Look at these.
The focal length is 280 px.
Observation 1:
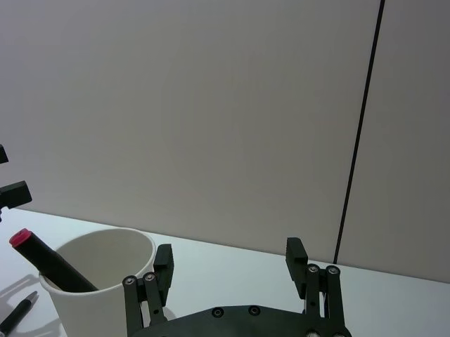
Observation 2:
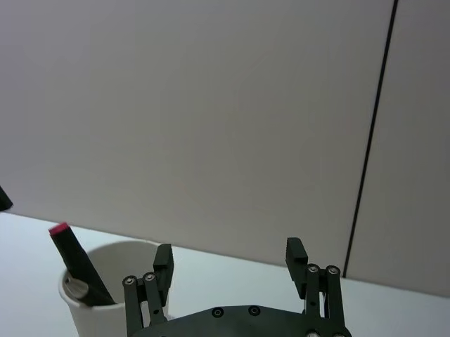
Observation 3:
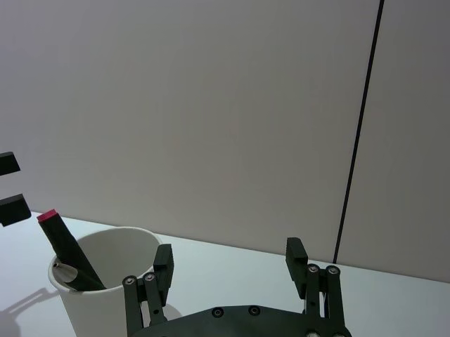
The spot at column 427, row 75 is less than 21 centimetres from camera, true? No
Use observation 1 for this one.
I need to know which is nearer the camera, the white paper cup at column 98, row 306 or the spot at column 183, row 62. The white paper cup at column 98, row 306
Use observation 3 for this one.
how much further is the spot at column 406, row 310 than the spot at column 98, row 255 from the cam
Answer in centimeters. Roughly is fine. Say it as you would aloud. Six centimetres
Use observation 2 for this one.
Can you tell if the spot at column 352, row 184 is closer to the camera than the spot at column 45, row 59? Yes
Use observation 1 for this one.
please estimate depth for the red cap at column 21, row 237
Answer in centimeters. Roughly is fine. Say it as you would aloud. Twenty centimetres
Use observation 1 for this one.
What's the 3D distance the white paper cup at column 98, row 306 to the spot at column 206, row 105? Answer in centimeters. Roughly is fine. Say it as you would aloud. Twenty-five centimetres
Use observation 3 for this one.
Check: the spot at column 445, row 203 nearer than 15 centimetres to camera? No
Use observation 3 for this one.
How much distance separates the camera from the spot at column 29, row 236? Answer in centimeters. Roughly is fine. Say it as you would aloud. Forty-four centimetres
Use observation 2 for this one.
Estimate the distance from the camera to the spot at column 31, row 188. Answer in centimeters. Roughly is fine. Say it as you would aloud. Fifty-one centimetres
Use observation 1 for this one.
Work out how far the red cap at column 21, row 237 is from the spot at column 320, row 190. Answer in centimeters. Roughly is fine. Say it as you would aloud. Thirty-two centimetres
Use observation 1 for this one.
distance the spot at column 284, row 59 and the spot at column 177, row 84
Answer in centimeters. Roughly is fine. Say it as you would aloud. Fourteen centimetres
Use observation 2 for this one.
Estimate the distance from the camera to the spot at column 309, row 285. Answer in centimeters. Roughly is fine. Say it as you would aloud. Thirteen centimetres
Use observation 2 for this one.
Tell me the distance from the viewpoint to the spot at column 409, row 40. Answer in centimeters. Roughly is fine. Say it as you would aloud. Twenty-eight centimetres
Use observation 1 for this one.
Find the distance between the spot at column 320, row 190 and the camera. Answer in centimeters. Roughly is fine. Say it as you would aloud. Thirty-six centimetres
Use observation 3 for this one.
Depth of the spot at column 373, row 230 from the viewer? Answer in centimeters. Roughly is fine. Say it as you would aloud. Thirty-six centimetres
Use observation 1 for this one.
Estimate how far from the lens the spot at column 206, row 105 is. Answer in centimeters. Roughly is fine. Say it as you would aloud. Thirty-six centimetres
